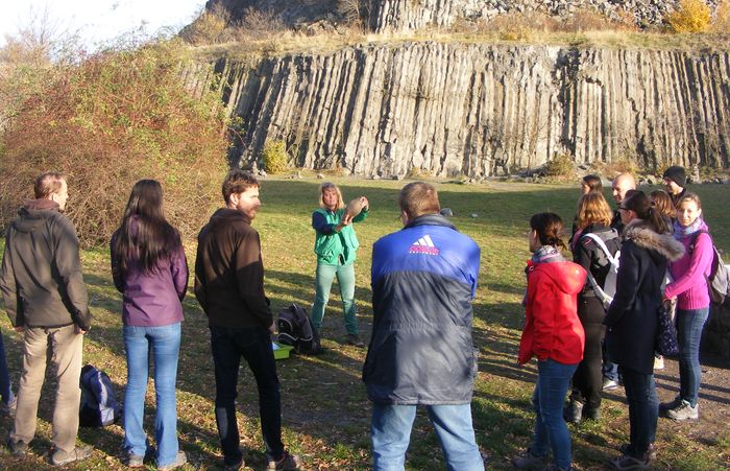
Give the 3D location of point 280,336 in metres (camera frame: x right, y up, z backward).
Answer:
(-0.88, -1.05, -7.41)

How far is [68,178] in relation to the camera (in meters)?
12.9

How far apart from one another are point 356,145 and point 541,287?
110ft

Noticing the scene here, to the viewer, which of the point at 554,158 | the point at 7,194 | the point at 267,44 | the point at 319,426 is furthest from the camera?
the point at 267,44

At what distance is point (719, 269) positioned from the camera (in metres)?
6.10

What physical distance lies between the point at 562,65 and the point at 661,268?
3640cm

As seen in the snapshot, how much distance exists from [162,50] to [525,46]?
28.6 meters

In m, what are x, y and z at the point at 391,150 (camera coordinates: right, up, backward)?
(1.40, 4.44, -37.56)

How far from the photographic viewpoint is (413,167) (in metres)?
37.6

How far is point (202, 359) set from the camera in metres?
7.24

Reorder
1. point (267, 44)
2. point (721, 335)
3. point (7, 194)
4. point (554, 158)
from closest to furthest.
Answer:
point (721, 335), point (7, 194), point (554, 158), point (267, 44)

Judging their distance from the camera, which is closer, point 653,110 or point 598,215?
point 598,215

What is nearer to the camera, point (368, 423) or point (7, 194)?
point (368, 423)

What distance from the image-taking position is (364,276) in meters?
12.1

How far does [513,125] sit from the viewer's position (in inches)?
1479

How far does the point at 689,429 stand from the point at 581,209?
1931mm

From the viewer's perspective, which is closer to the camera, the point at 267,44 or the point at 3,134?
the point at 3,134

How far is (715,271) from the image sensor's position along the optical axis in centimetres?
607

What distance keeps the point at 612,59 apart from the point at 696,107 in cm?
493

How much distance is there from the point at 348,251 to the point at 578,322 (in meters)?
3.27

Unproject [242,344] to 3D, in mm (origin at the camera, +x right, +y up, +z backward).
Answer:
(-783, -693, -4570)

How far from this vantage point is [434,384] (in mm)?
3551

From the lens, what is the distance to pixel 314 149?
3872cm
